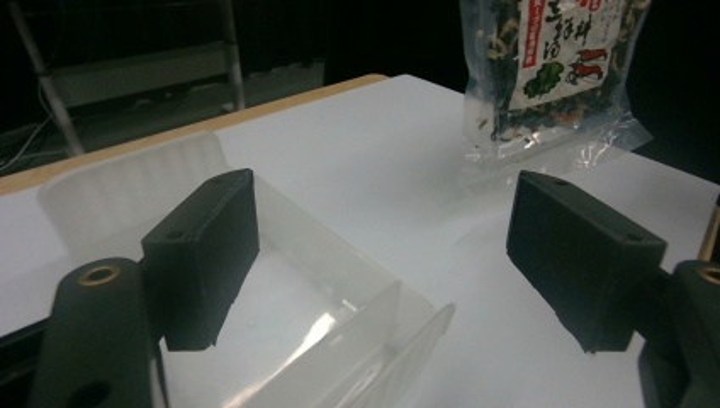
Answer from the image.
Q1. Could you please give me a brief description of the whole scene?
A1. Two dark gripper fingers reach over a white tabletop with a light brown edge. A translucent container sits on the left, and a clear package with a printed label stands toward the back right. The background is dark, with part of a frame or shelf visible on the left.

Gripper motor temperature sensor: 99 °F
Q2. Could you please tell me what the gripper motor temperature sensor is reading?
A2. 99 °F

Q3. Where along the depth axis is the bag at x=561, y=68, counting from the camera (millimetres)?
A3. 295mm

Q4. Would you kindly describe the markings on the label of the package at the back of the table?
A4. The label has dark East Asian characters on a white background, along with red areas and small red and green pictures.

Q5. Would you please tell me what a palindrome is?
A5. A palindrome is a word or phrase that reads the same forwards and backwards, such as "level".

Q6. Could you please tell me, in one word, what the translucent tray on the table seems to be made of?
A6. Plastic

